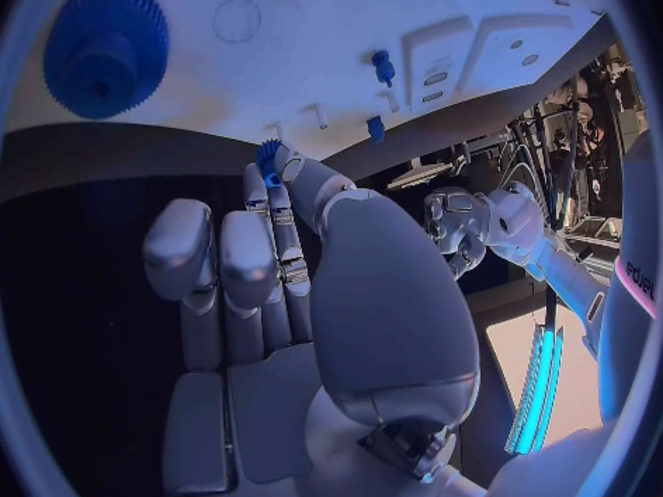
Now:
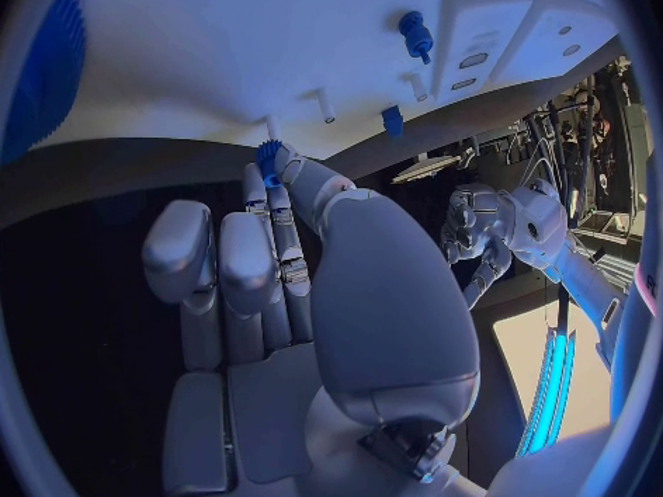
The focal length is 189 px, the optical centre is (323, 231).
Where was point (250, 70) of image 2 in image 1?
[268, 91]
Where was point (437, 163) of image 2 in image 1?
[430, 170]
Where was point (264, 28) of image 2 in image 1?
[280, 65]
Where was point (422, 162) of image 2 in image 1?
[415, 168]
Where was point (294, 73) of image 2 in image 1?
[297, 93]
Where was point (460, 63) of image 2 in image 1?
[424, 82]
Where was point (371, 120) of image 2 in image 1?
[358, 127]
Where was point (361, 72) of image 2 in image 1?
[346, 91]
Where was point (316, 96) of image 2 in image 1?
[314, 108]
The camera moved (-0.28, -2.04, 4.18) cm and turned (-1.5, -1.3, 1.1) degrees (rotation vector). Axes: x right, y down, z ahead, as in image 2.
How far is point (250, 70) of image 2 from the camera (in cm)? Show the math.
Same point in image 1: (268, 91)
Lens distortion: too large to triangulate
Estimated depth: about 7.8 cm
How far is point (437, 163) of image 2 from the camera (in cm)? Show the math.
Same point in image 1: (430, 170)
Lens distortion: too large to triangulate
Estimated depth: about 128.2 cm
